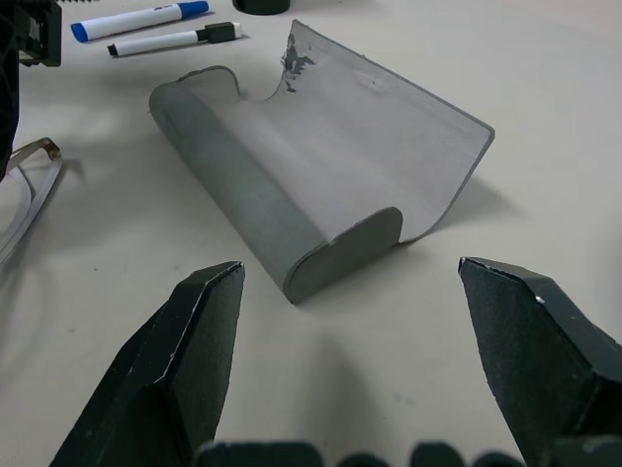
Operator: Could you estimate how far point x=251, y=100 is from the camera?
Robot: 25.6 cm.
Operator: Using depth, how far is point x=472, y=128 from point x=389, y=213?
Robot: 5.6 cm.
Operator: Depth estimate for point x=389, y=213, please.
Robot: 14.9 cm.
Operator: closer to camera: point x=598, y=420 or point x=472, y=128?
Robot: Point x=598, y=420.
Operator: how much further is point x=403, y=176 than point x=288, y=275 from the cam
Robot: 5.3 cm.
Operator: Point x=170, y=90: less than 10 cm from camera? Yes or no?
Robot: No.
